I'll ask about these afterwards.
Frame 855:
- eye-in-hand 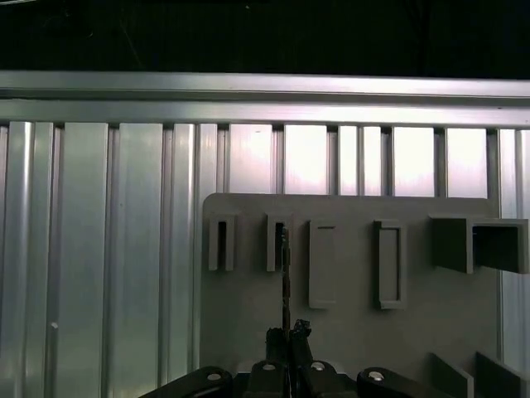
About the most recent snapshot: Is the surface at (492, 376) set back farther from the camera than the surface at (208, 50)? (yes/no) No
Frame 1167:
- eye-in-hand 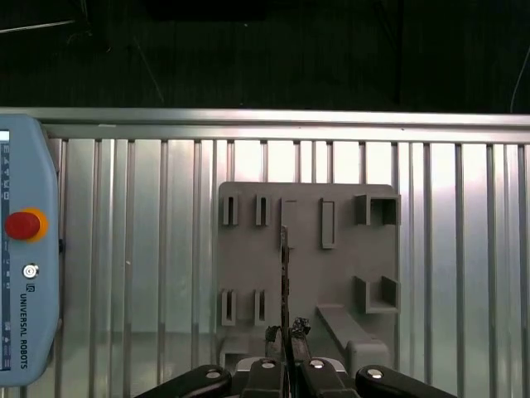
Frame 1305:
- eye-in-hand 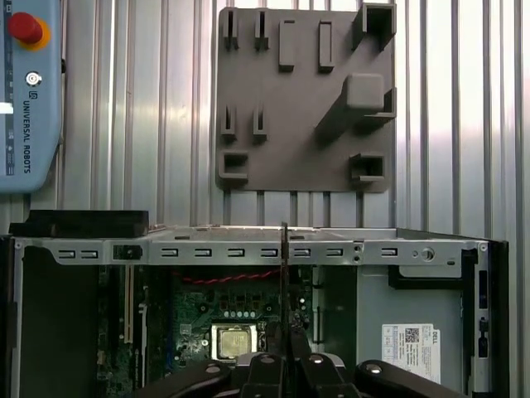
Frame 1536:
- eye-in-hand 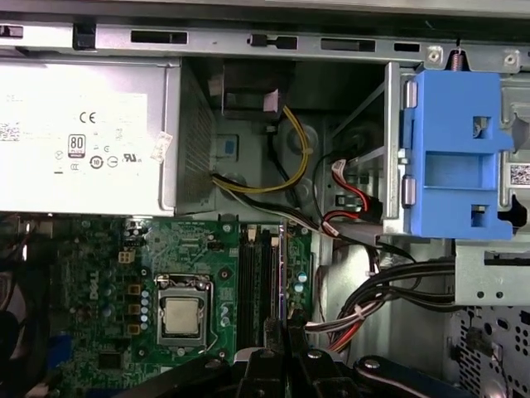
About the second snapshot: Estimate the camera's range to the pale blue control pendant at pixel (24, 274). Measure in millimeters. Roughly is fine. Maybe 347 mm.
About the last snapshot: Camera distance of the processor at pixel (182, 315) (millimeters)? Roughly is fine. Roughly 300 mm from the viewpoint.
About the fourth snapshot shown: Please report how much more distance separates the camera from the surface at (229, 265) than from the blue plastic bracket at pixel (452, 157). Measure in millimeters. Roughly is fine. The surface at (229, 265) is farther by 145 mm.
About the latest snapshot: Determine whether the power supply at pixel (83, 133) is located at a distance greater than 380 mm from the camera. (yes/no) No
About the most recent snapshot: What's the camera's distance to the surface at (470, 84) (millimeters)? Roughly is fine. Its depth is about 157 mm.
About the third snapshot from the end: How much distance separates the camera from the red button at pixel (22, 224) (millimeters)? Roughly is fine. Close to 332 mm.
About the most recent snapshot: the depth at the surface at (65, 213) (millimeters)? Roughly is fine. Depth: 168 mm.
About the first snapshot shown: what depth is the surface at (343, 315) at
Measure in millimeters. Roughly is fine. It's about 227 mm away.
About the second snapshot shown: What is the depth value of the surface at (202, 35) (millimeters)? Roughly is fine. Maybe 1182 mm.
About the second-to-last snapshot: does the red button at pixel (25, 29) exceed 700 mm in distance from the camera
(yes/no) No
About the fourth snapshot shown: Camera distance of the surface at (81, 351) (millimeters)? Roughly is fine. About 304 mm from the camera.
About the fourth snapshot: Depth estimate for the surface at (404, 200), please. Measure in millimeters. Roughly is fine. Looks like 163 mm.
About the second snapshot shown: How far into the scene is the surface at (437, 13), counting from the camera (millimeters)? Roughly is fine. Somewhere near 1225 mm.
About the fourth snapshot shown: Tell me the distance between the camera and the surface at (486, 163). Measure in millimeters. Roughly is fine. Around 160 mm.
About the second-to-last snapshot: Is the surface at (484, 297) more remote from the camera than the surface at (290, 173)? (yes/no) No
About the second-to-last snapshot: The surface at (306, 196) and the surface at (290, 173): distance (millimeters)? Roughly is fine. That's roughly 33 mm.
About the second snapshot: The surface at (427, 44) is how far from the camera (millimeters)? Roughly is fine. It's roughly 1216 mm from the lens.
